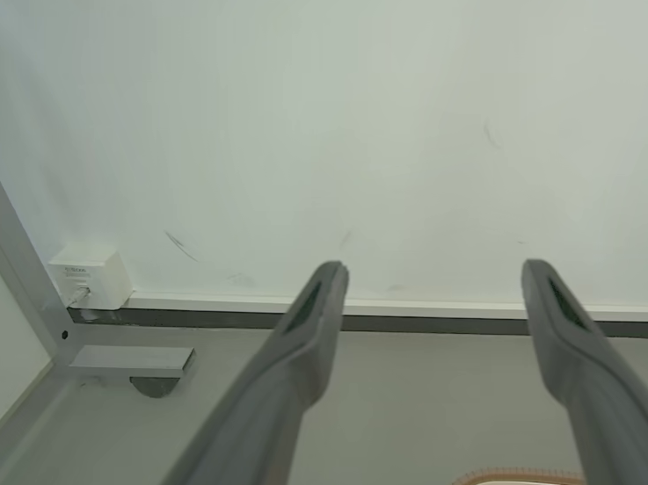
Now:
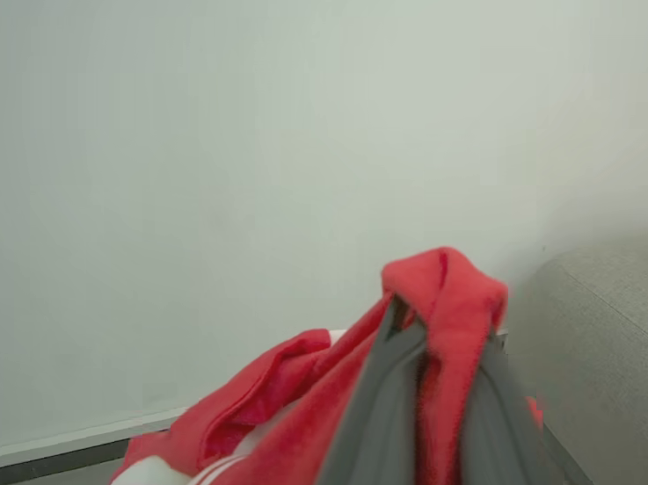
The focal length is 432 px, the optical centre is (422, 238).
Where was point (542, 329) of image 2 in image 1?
out of view
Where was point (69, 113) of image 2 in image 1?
[384, 24]
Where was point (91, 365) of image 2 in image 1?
[355, 253]
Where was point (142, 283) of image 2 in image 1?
[408, 188]
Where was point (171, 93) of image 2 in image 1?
[468, 8]
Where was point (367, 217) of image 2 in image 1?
[623, 153]
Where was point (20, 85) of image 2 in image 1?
out of view
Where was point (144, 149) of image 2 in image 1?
[435, 62]
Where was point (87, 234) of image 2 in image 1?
[376, 136]
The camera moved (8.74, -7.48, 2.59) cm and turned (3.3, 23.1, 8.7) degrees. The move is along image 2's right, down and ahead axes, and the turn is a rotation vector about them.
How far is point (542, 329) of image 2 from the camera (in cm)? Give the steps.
Match in image 1: out of view, so can't triangulate
Depth by eye ≈ 64.8 cm
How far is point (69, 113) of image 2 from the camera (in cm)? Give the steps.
Match in image 1: (384, 24)
Lens distortion: too large to triangulate
Depth by eye ≈ 44.6 cm
